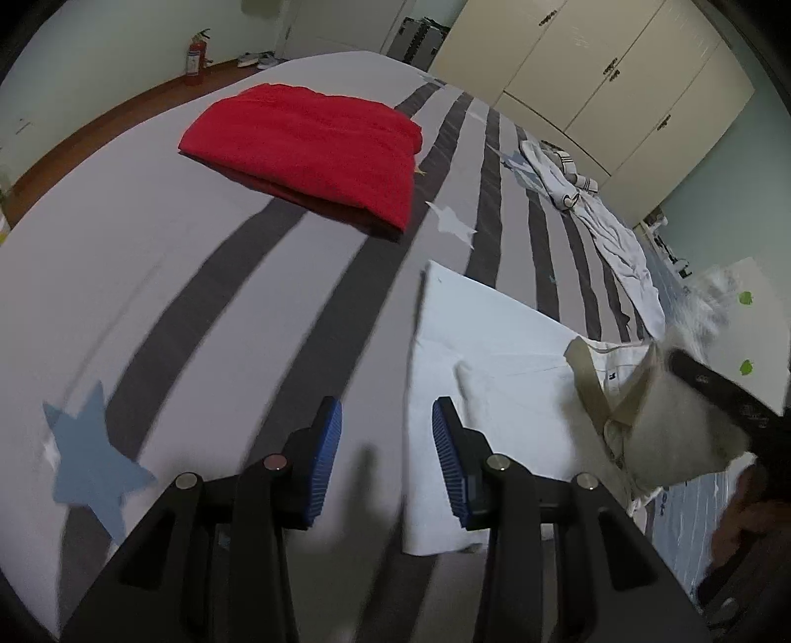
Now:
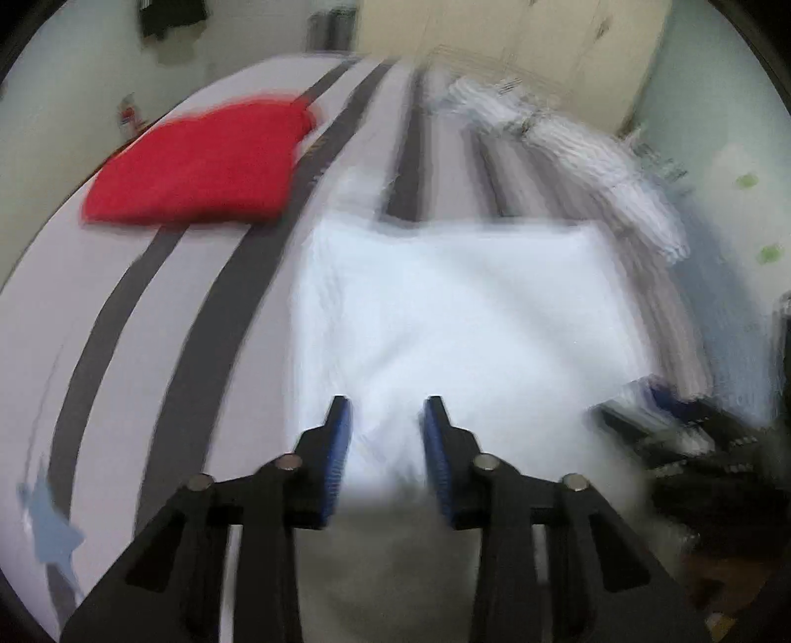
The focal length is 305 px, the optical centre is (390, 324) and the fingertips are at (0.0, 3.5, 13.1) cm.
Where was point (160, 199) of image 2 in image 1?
[278, 164]
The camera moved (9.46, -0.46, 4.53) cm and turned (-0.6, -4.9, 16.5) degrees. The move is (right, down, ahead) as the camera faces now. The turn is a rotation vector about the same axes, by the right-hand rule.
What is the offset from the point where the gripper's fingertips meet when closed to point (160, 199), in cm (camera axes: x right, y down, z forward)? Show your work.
In image 1: (278, 164)
Lens distortion: too large to triangulate
Depth ≈ 18.7 cm
Right of the camera ≈ -19.7 cm
Down from the camera ≈ -10.7 cm
From the fingertips = (right, down, depth) − fingertips = (-19.7, -10.7, 18.7) − (0.0, 3.5, 13.1) = (-19.7, -14.2, 5.6) cm
Between the fingers? no
